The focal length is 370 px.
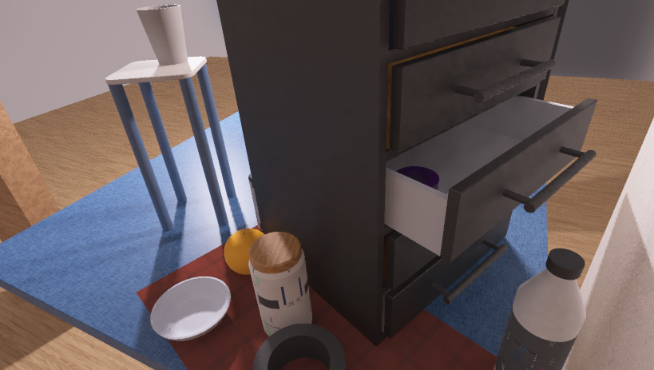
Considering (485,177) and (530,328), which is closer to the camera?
(485,177)

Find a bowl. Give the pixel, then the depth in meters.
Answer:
[191,308], 0.580 meters

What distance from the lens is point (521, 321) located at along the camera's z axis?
1.252 ft

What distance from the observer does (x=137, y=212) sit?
830mm

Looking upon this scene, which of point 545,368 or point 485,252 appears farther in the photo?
point 485,252

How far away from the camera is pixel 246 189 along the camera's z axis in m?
0.89

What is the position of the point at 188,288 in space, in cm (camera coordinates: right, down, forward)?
(-22.5, 16.8, 59.9)

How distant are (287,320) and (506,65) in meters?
0.42

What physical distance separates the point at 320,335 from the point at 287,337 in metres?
0.04

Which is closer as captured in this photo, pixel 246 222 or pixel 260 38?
pixel 260 38

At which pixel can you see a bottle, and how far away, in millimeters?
(544,320), 360 millimeters

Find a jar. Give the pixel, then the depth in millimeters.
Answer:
(279, 280), 456 millimeters

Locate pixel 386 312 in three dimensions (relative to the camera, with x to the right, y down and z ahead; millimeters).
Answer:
(78, 168, 483)

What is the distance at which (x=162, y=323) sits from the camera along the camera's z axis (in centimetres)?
54.8

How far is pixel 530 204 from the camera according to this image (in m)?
0.35

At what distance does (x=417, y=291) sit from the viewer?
50.0 centimetres

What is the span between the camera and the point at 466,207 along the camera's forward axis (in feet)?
1.09

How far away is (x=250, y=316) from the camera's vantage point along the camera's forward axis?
1.852 ft

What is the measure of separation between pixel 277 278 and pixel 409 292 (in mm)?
176

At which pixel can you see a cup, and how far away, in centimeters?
(164, 33), 63.0 centimeters

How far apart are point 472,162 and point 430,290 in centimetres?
19.3
